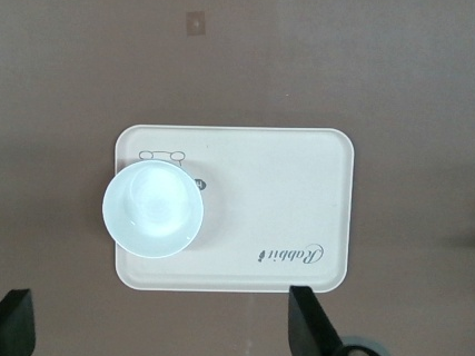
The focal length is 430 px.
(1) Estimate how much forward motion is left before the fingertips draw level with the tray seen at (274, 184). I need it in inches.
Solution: 15.6 inches
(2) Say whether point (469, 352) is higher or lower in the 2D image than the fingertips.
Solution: lower
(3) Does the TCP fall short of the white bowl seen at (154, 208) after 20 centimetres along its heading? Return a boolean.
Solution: true
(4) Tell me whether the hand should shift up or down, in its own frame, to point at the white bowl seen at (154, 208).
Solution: down
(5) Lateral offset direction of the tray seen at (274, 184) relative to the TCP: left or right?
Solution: right
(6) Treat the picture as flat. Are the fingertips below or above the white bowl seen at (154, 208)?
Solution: below
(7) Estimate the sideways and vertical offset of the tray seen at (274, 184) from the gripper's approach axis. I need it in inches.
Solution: right 4.7 inches, down 1.6 inches
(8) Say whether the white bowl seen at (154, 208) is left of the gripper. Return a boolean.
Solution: true
